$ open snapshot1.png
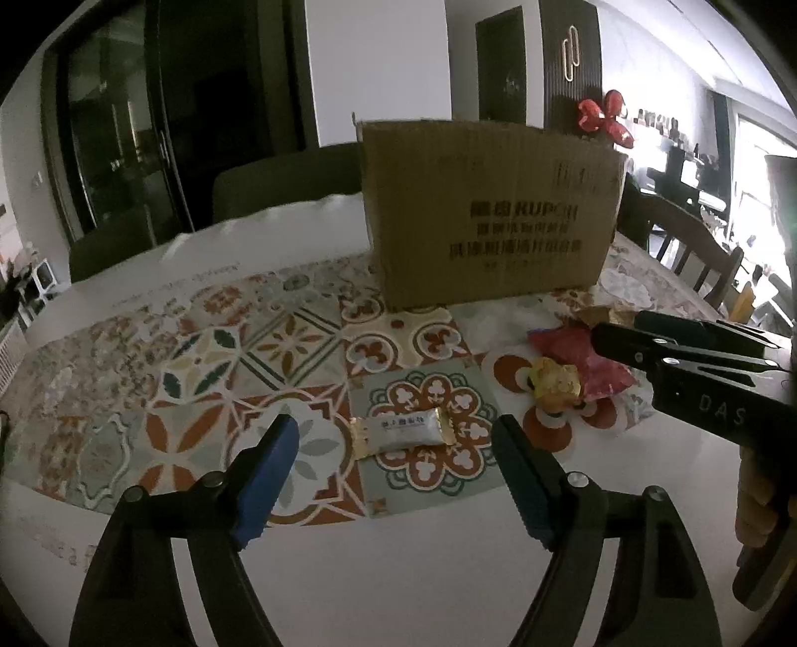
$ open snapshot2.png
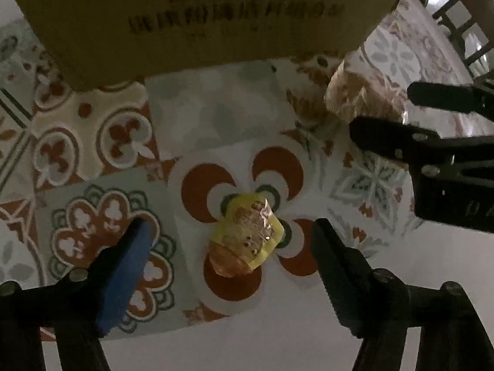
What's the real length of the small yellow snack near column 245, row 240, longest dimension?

47 millimetres

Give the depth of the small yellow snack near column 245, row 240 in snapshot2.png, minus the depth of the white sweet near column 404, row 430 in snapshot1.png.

-33 millimetres

